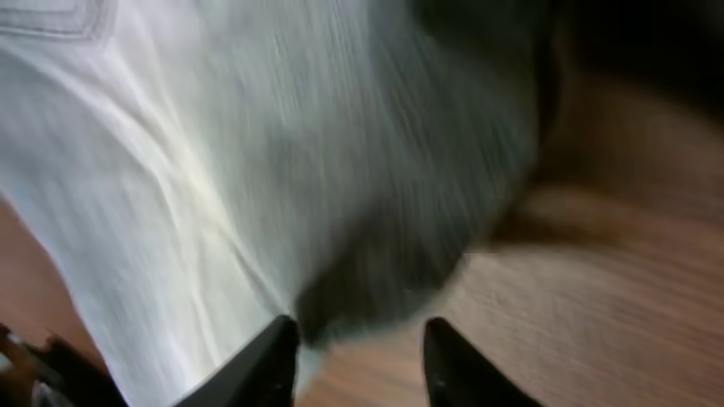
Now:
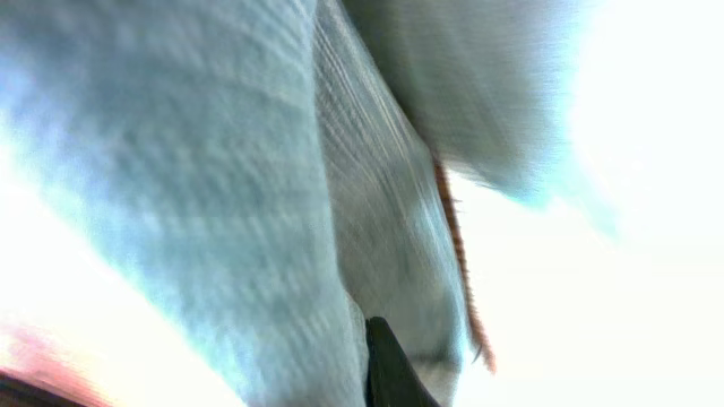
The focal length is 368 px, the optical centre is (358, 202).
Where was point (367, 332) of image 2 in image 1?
on the gripper
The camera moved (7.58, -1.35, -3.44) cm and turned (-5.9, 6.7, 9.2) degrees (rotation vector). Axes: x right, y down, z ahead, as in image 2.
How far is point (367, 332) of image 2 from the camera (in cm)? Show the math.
Same point in image 1: it moves with the camera, so can't triangulate
Depth: about 8.1 cm
